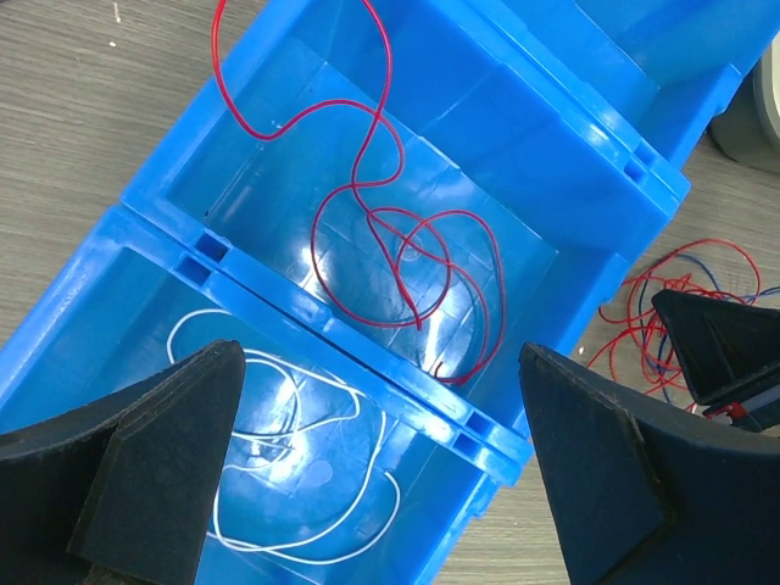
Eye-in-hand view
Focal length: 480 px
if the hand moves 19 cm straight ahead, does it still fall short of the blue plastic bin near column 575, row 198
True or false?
False
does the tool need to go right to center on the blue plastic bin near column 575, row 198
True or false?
True
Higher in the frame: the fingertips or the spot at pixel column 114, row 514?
The fingertips
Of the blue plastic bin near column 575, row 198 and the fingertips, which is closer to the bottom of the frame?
The fingertips
